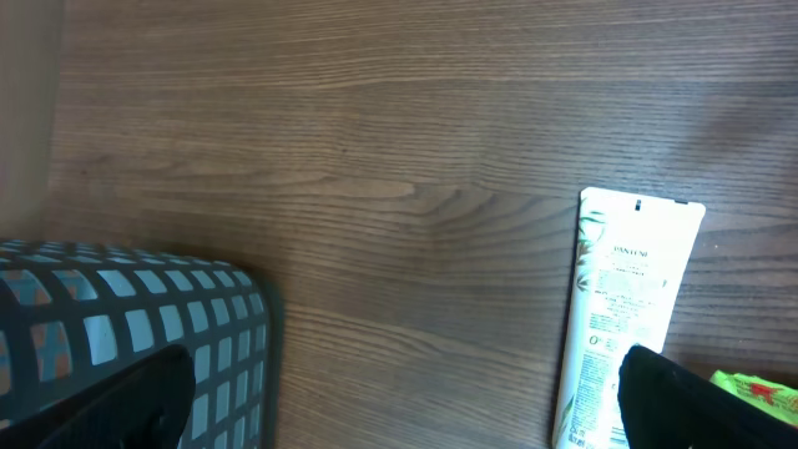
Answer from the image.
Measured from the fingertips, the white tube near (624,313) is twenty-three centimetres away.
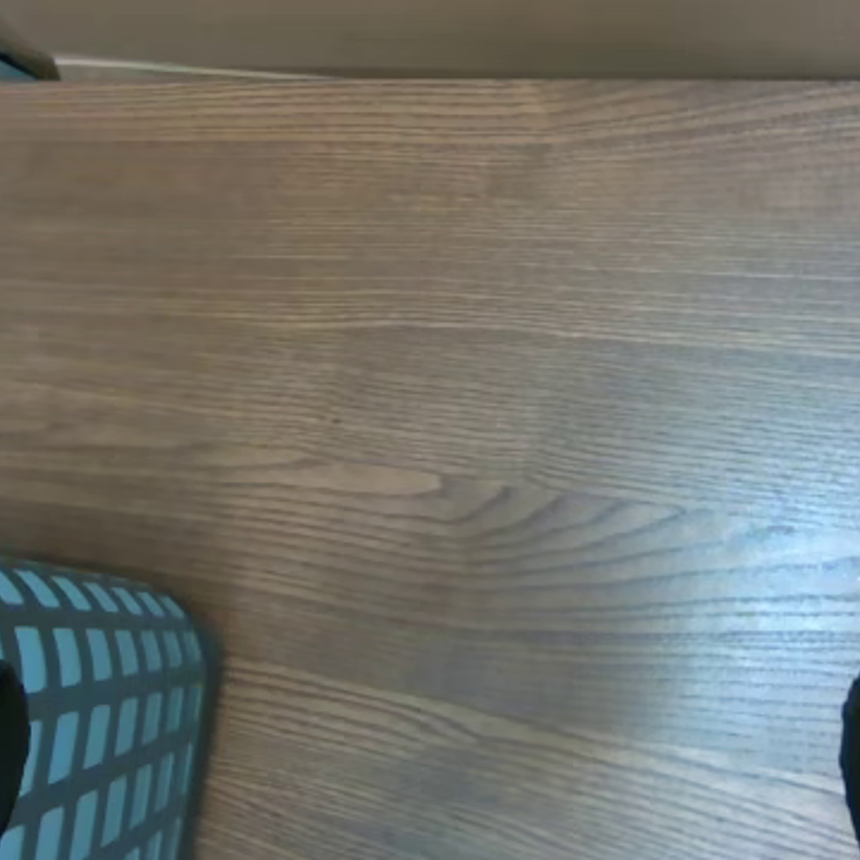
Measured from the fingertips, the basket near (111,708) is twenty-seven centimetres away.
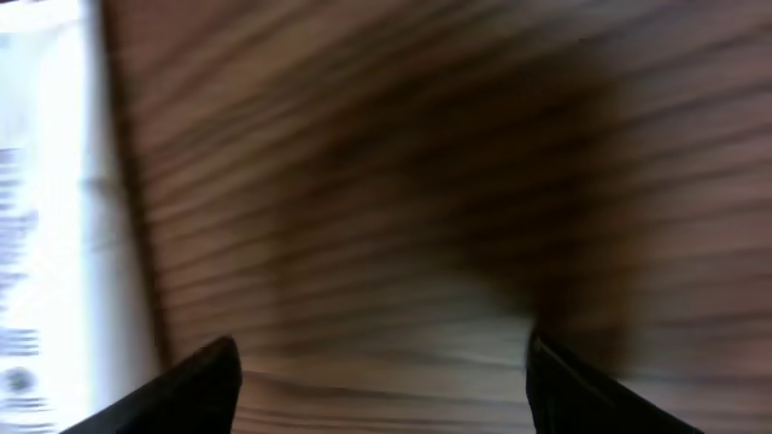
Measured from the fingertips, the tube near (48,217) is eleven centimetres away.
